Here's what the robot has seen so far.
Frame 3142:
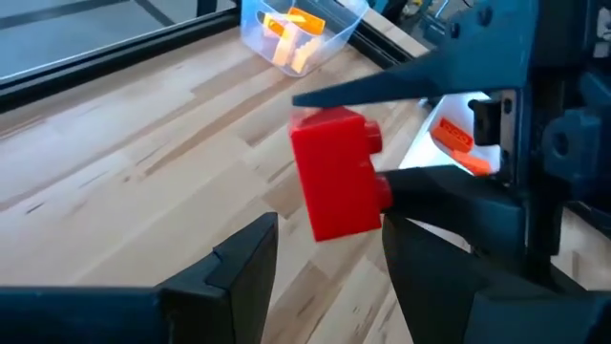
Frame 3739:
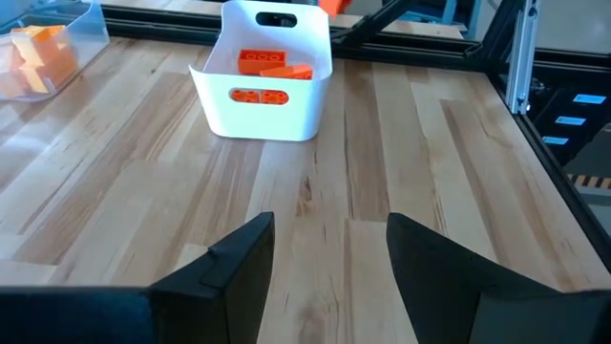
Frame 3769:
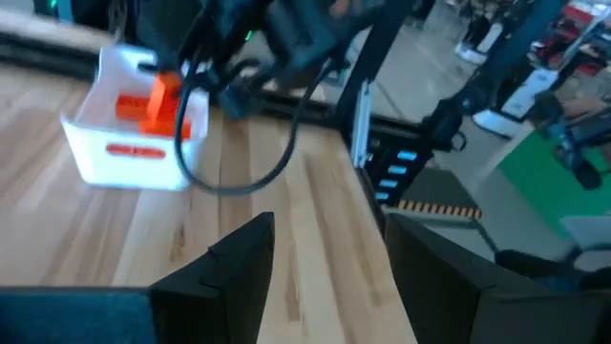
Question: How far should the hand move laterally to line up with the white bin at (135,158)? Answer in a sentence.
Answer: Measured sideways from the fingers, the position of the white bin at (135,158) is 19.8cm to the left.

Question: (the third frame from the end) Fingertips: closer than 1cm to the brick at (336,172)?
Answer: No

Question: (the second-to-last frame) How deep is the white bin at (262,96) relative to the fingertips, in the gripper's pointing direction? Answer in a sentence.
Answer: The along-axis distance from the fingertips to the white bin at (262,96) works out to 21.4cm.

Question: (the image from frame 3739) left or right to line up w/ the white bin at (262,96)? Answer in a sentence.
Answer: The side of the gripper that the white bin at (262,96) is on is the left.

